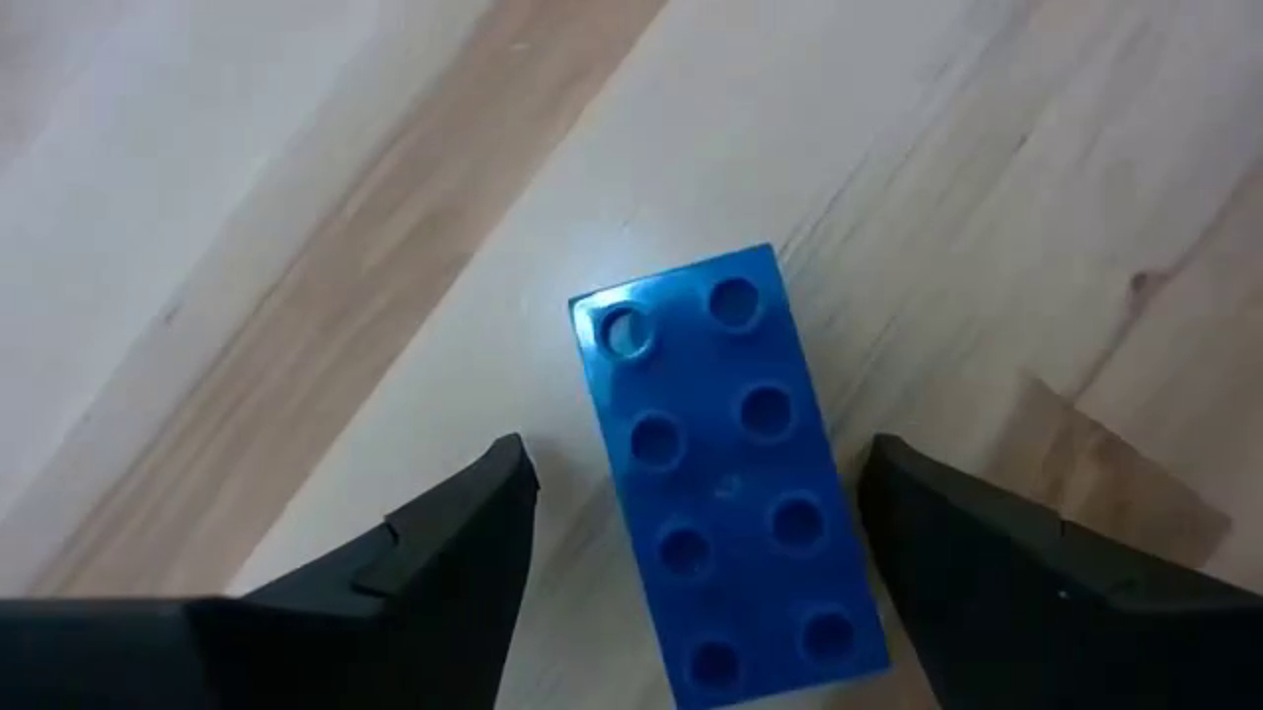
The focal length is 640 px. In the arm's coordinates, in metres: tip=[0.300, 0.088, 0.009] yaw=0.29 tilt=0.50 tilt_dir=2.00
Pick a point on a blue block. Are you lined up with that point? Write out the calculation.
Blue block: pixel (699, 381)
Spot straight below the gripper: (696, 471)
Error right in the image ~ 0.001 m
Error up in the image ~ 0.012 m
Image right, in the arm's axes = (cos(yaw), sin(yaw)) = (cos(0.29), sin(0.29)) = (0.958, 0.286)
Image up, in the arm's axes = (-sin(yaw), cos(yaw)) = (-0.286, 0.958)
Move = error right * image right + error up * image up = 0.001 * (0.958, 0.286) + 0.012 * (-0.286, 0.958) = (-0.002, 0.012) m
Target = tip + move = (0.300, 0.088) + (-0.002, 0.012) = (0.298, 0.100) m
Distance to move = sqrt((-0.002)**2 + 0.012**2) = 0.012 m
Lined up (within 0.02 m)? 0.012 < 0.02, so yes
